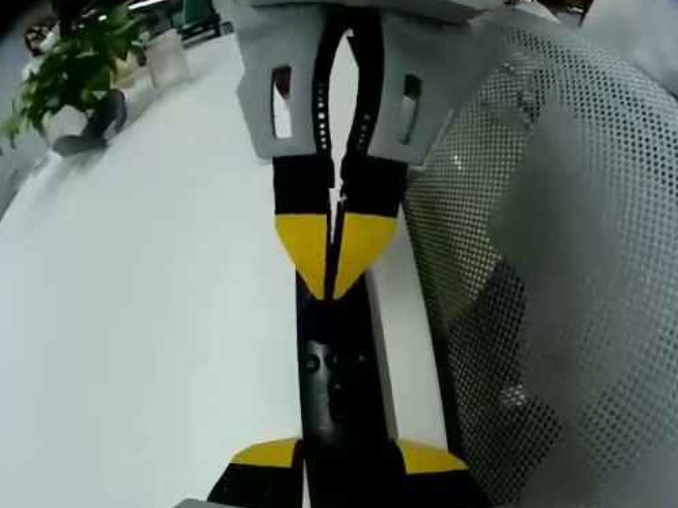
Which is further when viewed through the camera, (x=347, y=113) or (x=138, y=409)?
(x=347, y=113)

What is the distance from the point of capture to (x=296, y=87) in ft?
0.315

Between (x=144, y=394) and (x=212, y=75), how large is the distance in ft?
1.991

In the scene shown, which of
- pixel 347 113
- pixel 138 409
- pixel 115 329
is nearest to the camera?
pixel 138 409

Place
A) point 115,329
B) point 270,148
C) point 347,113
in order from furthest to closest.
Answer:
point 347,113 → point 115,329 → point 270,148

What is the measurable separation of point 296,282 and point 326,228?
0.184ft

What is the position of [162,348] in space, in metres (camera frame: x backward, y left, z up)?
(-0.168, 0.127, -0.062)

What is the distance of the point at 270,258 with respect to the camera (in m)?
0.202

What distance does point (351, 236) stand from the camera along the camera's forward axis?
0.134 meters

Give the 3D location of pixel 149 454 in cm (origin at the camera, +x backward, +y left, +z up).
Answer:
(-12.4, 13.1, -12.6)

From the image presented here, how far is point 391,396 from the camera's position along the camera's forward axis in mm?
143

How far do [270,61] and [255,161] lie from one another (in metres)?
0.190

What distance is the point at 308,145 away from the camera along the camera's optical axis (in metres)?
0.109

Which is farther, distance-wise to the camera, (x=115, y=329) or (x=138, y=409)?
(x=115, y=329)

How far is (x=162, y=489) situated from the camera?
11.1cm

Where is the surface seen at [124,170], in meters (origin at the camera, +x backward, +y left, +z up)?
(-0.311, 0.303, 0.132)

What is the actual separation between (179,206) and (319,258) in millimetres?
188

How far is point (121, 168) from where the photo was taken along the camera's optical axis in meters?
0.316

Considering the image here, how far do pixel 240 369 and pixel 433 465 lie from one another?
0.409ft

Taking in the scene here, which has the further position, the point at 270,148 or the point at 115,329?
the point at 115,329

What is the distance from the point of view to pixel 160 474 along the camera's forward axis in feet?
0.383

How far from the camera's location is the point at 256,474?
69 mm

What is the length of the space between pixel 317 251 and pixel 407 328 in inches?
2.93
